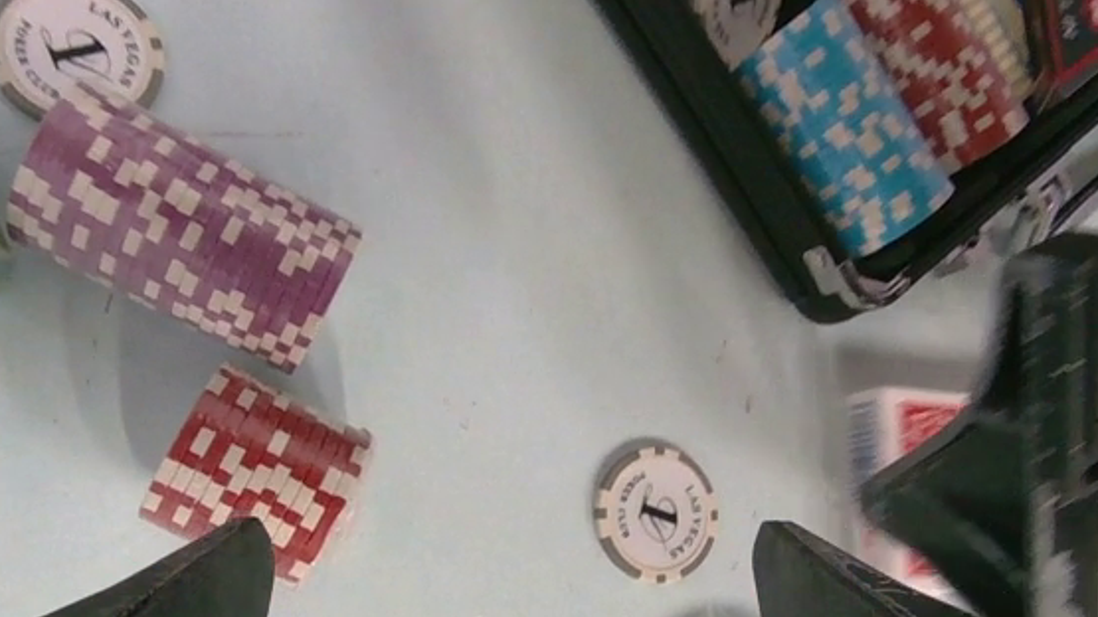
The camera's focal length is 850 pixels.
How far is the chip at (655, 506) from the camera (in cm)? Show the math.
Actual size ≈ 4.1 cm
Endpoints: (655, 441), (655, 582)
Size in the image = 582 - 441 = 141 px
Depth = focal length · actual size / size in the image = 850 · 4.1 / 141 = 24.7 cm
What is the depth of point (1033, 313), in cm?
16.4
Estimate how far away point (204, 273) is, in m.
0.18
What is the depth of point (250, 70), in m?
0.23
